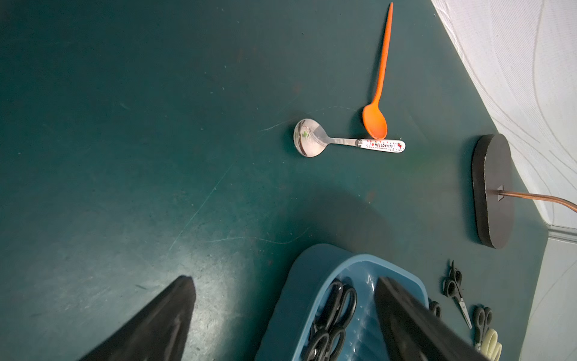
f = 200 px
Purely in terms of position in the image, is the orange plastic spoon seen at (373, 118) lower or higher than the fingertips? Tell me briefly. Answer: The orange plastic spoon seen at (373, 118) is higher in the image.
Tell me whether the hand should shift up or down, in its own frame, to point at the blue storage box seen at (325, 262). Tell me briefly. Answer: It's down in the gripper's frame.
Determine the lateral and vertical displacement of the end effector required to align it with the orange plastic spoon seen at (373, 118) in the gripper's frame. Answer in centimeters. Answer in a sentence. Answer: Move the gripper 10.8 cm to the right and 3.5 cm up.
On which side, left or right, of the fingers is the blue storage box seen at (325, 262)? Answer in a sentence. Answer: To line up with the blue storage box seen at (325, 262), the gripper must shift right.
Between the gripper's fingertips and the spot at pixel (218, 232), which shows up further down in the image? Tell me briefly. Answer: The gripper's fingertips are further down in the image.
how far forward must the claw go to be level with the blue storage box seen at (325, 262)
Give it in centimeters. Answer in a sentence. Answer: The axial distance from the jaws to the blue storage box seen at (325, 262) is 6.1 cm.
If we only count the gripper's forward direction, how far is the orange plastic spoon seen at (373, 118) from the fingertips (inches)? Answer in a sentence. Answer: The forward distance from the fingertips along the approach axis to the orange plastic spoon seen at (373, 118) is 7.4 in.
